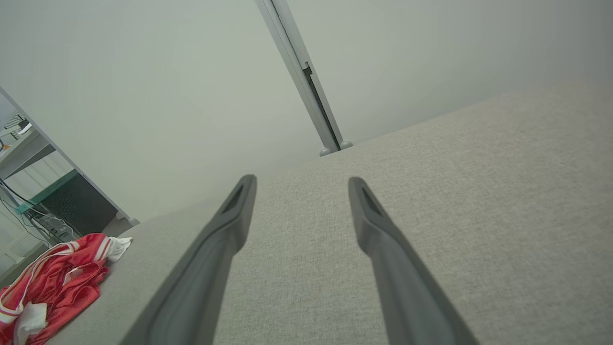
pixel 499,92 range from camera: 59 cm.
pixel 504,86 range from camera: 58 cm.
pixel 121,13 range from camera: 61 cm.
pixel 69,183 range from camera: 170 cm.
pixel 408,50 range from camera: 57 cm.
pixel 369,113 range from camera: 67 cm.
